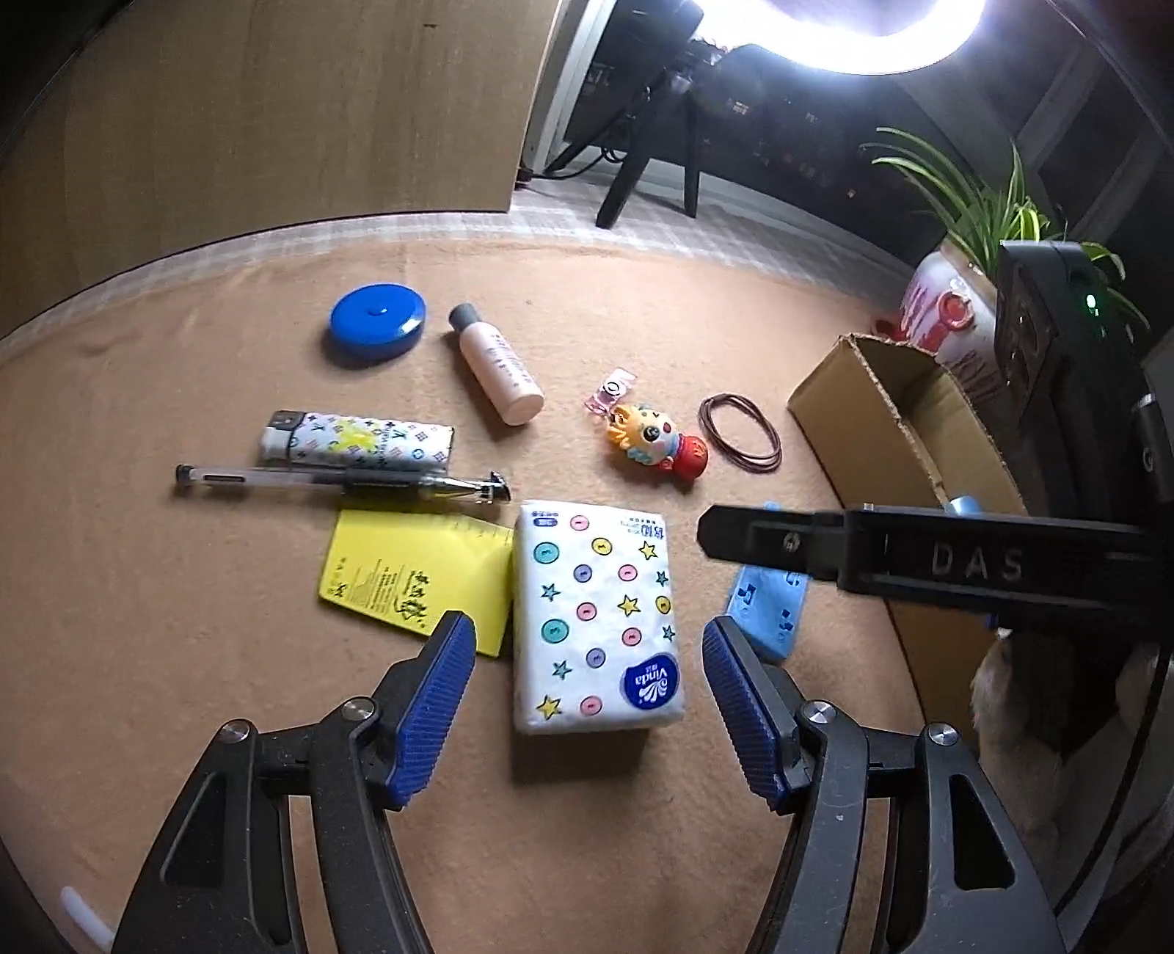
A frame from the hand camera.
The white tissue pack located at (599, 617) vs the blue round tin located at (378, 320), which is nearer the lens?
white tissue pack
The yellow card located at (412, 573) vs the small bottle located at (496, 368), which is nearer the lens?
yellow card
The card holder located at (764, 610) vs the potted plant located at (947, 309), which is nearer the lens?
card holder
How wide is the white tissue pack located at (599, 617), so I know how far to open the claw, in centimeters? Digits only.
5.2
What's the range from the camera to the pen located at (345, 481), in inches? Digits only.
6.1
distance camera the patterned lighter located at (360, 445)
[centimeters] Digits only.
15.9
